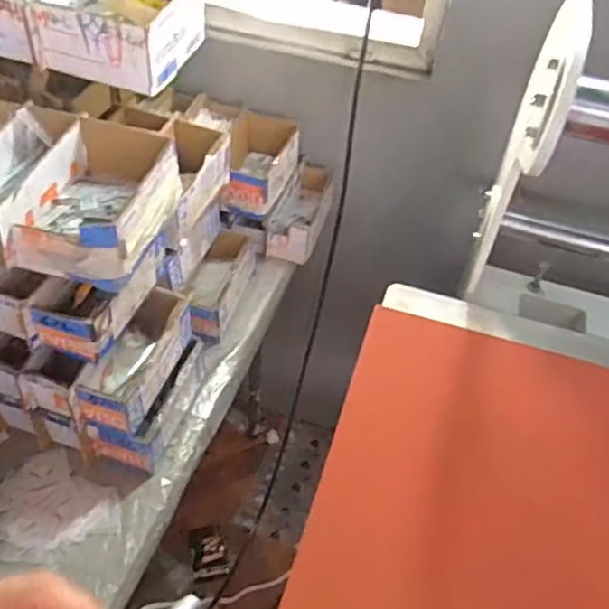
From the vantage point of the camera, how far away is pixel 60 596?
250mm

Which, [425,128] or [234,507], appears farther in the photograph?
[234,507]

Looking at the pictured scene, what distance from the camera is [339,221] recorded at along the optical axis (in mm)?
1042

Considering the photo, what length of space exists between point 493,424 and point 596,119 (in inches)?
12.17

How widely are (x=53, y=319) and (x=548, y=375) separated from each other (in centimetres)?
52.8

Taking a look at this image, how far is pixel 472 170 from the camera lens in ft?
3.114

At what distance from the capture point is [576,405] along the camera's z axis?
654mm

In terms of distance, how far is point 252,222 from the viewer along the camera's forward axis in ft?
3.162

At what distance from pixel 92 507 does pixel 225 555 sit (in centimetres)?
83.1

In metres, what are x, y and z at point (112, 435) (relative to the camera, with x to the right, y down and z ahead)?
(-0.217, 0.149, 0.692)

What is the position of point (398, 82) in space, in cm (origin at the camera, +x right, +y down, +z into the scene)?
(13.7, -32.5, 89.6)

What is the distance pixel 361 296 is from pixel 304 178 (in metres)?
0.232

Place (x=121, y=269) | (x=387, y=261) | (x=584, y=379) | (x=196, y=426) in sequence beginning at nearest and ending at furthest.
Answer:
(x=121, y=269)
(x=584, y=379)
(x=196, y=426)
(x=387, y=261)

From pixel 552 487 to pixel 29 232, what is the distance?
0.547 meters

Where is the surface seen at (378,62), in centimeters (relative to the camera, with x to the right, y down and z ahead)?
(10.9, -35.9, 91.0)

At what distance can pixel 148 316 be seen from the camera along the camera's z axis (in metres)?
0.740

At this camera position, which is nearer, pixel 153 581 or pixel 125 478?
pixel 125 478

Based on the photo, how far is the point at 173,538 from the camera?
1.420 metres

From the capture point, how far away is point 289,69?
0.950 meters

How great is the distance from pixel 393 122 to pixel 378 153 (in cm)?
5.4

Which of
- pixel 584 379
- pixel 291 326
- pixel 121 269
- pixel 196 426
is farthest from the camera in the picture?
pixel 291 326

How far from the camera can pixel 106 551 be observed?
0.670 meters
